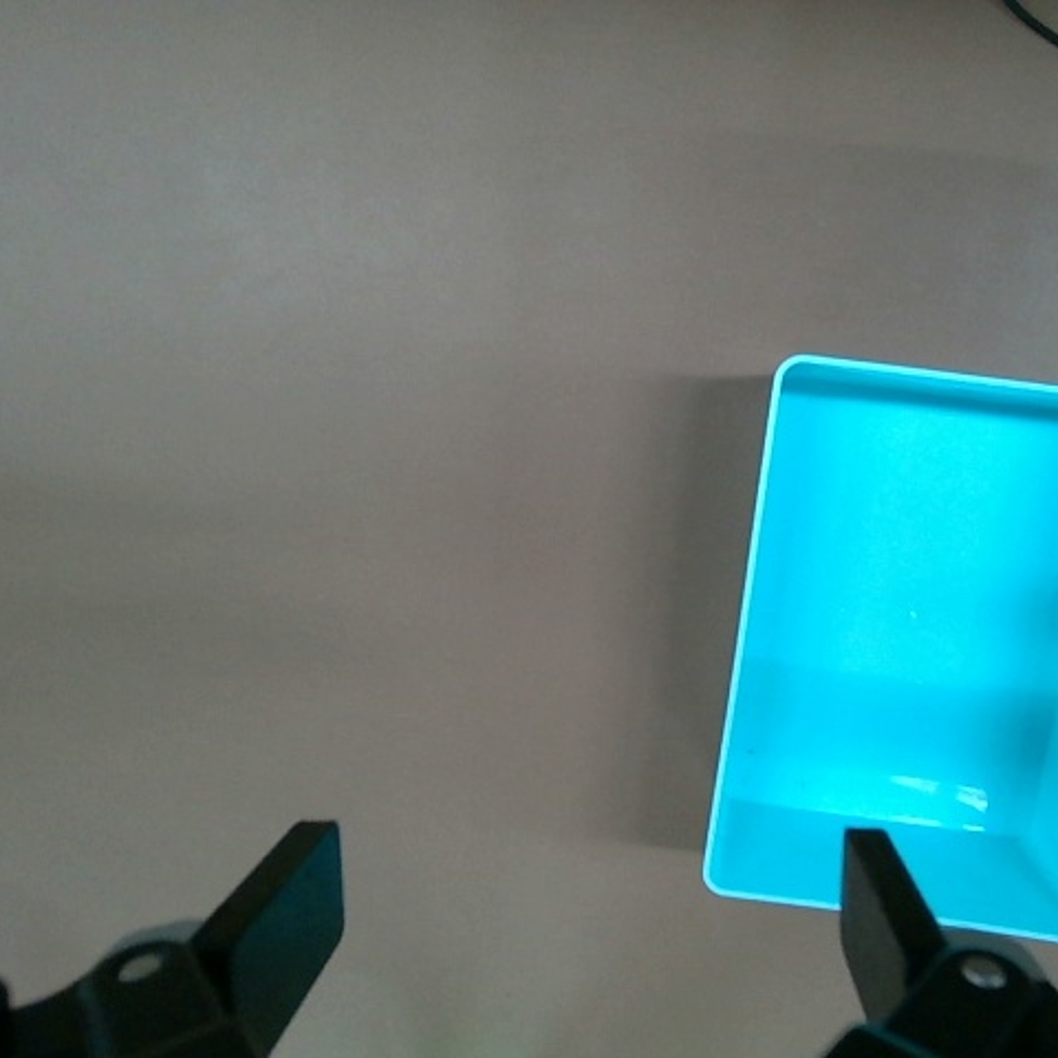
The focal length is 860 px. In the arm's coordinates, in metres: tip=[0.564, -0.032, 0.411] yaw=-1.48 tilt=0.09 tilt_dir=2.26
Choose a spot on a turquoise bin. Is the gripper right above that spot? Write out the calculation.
Turquoise bin: at (975, 549)
Spot straight below the gripper: (677, 525)
Error right in the image ≈ 0.187 m
Error up in the image ≈ -0.016 m
Image right, in the arm's axes = (cos(yaw), sin(yaw)) = (cos(-1.48), sin(-1.48)) = (0.091, -0.996)
Image up, in the arm's axes = (-sin(yaw), cos(yaw)) = (0.996, 0.091)
Move = error right * image right + error up * image up = 0.187 * (0.091, -0.996) + (-0.016) * (0.996, 0.091) = (0.001, -0.188) m
Target = tip + move = (0.564, -0.032) + (0.001, -0.188) = (0.565, -0.220) m
Distance to move = sqrt(0.001^2 + (-0.188)^2) = 0.188 m
Lined up (within 0.02 m)? 0.188 >= 0.02, so no
